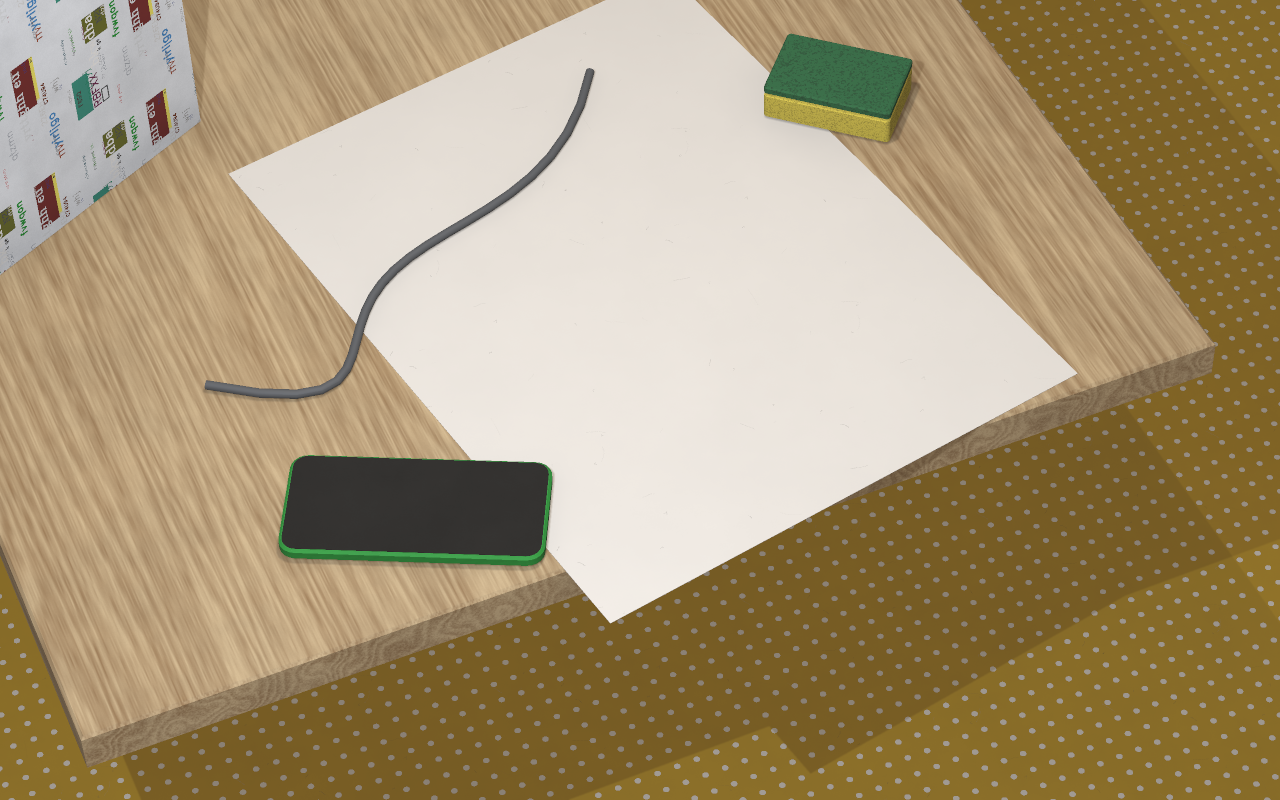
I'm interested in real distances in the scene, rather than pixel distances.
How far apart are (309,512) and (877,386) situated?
0.357 metres

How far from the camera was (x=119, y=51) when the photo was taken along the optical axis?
2.279m

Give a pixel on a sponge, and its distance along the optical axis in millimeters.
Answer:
(838, 87), 2353 millimeters

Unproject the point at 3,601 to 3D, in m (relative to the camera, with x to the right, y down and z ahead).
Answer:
(-0.525, 0.166, 2.974)

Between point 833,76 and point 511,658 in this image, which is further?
point 511,658

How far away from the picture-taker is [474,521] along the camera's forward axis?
84.17 inches

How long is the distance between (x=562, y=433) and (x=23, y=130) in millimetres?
388

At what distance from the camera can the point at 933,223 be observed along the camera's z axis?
2.307 metres

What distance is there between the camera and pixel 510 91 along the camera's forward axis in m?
2.397

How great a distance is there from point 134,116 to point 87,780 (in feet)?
2.373

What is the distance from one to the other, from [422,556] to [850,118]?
0.445 metres

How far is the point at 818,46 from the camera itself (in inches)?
93.69

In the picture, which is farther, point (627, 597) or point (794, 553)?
point (794, 553)

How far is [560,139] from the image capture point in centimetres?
235.7

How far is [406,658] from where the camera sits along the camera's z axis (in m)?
2.925

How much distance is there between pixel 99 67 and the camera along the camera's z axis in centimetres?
227.1

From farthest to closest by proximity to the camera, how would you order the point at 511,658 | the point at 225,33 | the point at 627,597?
the point at 511,658 > the point at 225,33 > the point at 627,597

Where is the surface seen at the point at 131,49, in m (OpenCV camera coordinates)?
(-0.323, -0.222, 2.288)
